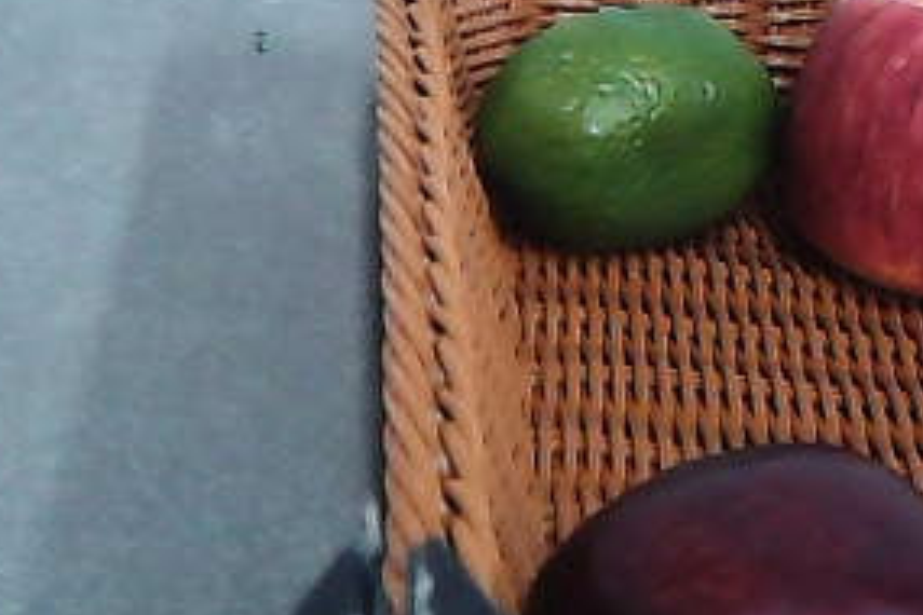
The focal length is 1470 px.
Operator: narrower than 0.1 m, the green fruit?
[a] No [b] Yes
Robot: [b] Yes
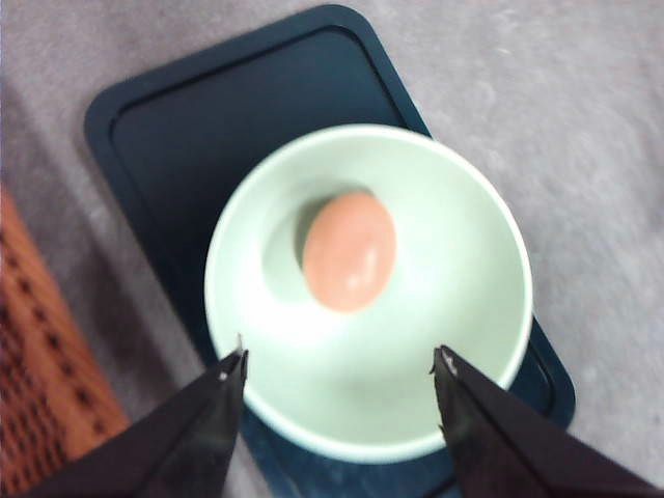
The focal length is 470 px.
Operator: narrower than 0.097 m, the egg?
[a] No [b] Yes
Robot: [b] Yes
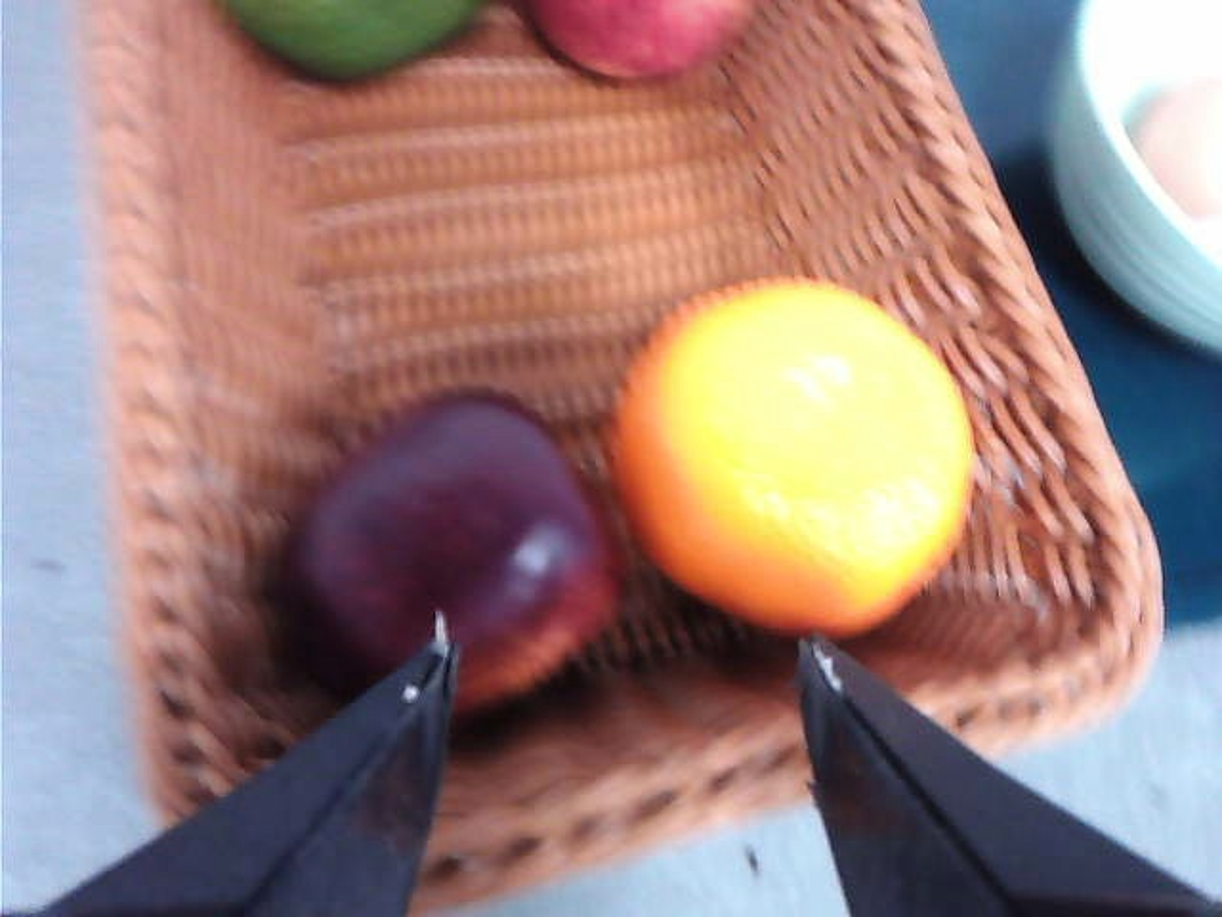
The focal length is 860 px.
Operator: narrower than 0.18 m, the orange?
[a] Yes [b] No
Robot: [a] Yes
